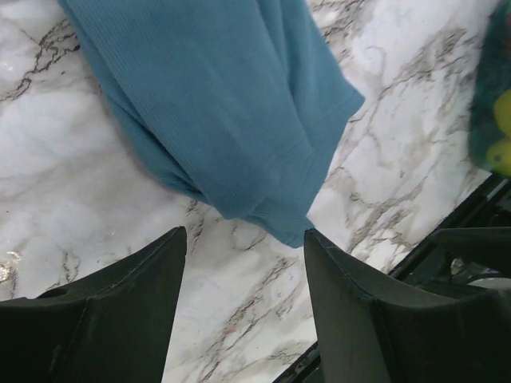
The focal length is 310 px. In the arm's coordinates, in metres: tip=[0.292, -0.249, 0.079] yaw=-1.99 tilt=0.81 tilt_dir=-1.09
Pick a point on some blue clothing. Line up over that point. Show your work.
Blue clothing: pixel (233, 101)
Going straight down, the gripper lands at: (195, 204)
Offset right in the image ≈ 0.017 m
Offset up in the image ≈ 0.062 m
Image right, in the arm's axes = (cos(yaw), sin(yaw)) = (cos(-1.99), sin(-1.99)) = (-0.407, -0.913)
Image up, in the arm's axes = (-sin(yaw), cos(yaw)) = (0.913, -0.407)
Move = offset right × image right + offset up × image up = 0.017 × (-0.407, -0.913) + 0.062 × (0.913, -0.407) = (0.050, -0.041) m
Target = tip + move = (0.292, -0.249) + (0.050, -0.041) = (0.342, -0.290) m
Distance to move = √(0.050² + (-0.041)²) = 0.065 m
Lined up to begin with (within 0.02 m)? 0.065 ≥ 0.02, so no
